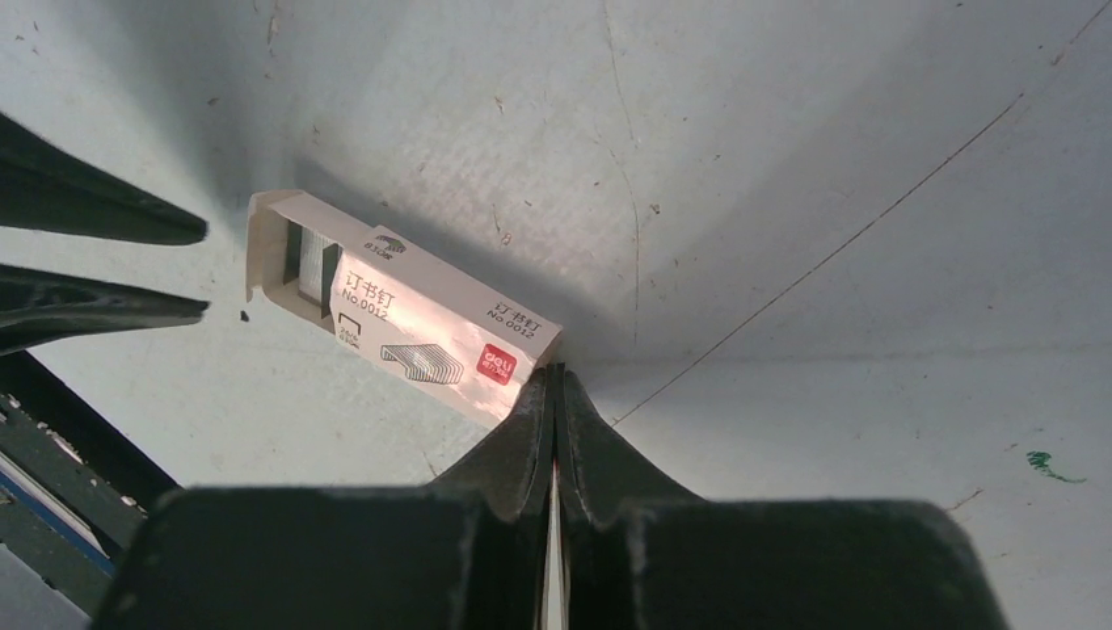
**how wide would u say the small cardboard staple box is
(Unit: millimeters) Number only.**
32

**what depth is the small cardboard staple box at
(Unit: millimeters) Number only.**
134

